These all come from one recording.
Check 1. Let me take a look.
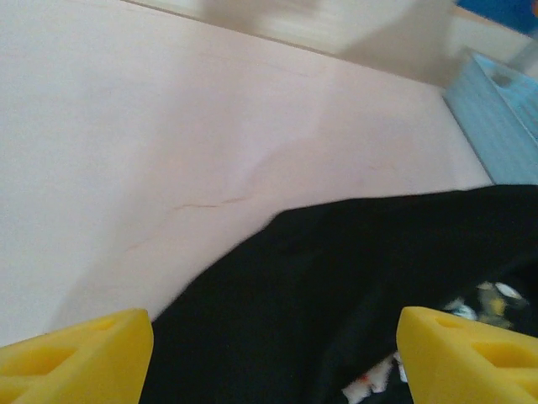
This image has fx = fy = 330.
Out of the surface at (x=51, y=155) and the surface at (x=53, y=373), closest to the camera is the surface at (x=53, y=373).
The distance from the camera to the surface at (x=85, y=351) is 6.8 centimetres.
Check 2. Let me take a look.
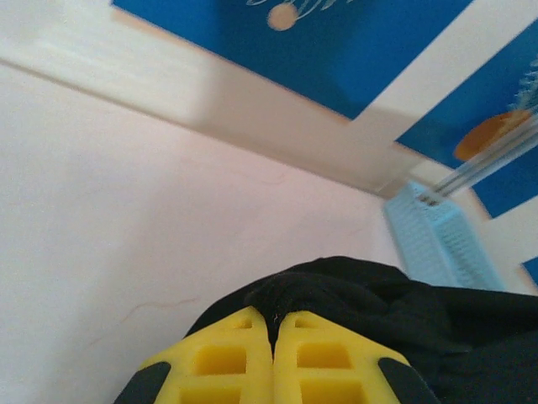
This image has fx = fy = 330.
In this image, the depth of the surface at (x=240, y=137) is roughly 58.5 centimetres.
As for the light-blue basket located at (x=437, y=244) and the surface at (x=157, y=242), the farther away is the light-blue basket located at (x=437, y=244).
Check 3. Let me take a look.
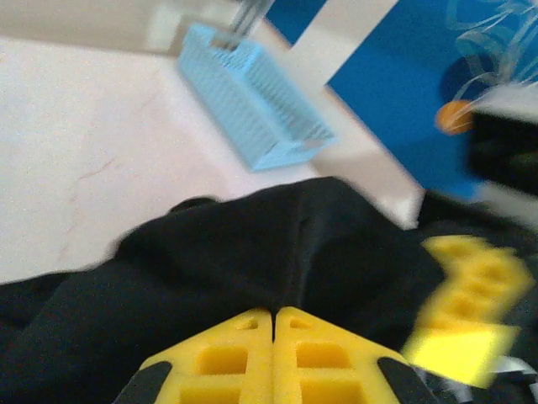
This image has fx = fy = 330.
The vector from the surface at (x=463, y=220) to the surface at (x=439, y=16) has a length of 54.4 centimetres.
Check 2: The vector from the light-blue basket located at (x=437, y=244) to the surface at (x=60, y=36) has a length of 67.0 centimetres.
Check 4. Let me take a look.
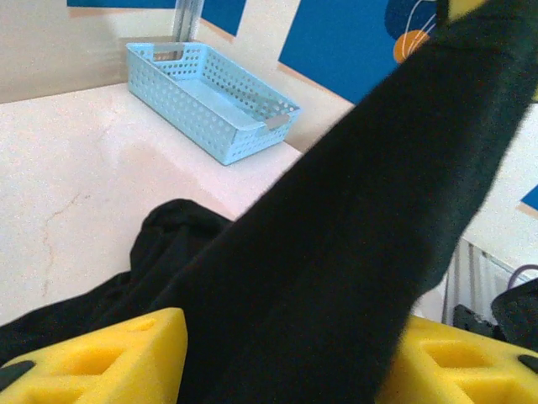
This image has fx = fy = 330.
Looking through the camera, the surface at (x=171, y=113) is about 59.0 centimetres away.
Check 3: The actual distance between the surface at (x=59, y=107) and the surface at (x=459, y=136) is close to 64.0 centimetres.
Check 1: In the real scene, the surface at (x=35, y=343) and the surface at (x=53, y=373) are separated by 1.6 centimetres, point to point.
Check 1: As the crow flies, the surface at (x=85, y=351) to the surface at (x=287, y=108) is 38.2 centimetres.
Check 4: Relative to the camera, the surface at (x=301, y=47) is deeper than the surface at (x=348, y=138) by 58.5 centimetres.
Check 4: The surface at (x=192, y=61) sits 72.9 centimetres from the camera.
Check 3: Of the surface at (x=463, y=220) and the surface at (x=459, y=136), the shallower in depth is the surface at (x=463, y=220).
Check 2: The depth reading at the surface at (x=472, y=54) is 53.4 centimetres.
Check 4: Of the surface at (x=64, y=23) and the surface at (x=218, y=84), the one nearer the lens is the surface at (x=64, y=23).
